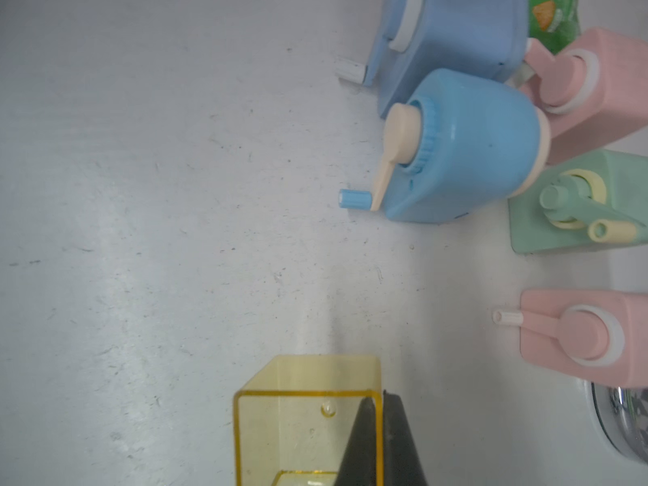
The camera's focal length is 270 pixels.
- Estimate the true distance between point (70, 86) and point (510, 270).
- 327 mm
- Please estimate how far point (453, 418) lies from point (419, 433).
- 31 mm
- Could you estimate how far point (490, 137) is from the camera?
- 117 mm
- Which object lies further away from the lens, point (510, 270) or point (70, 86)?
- Point (510, 270)
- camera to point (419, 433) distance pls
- 190 mm
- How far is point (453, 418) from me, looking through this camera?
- 197 mm
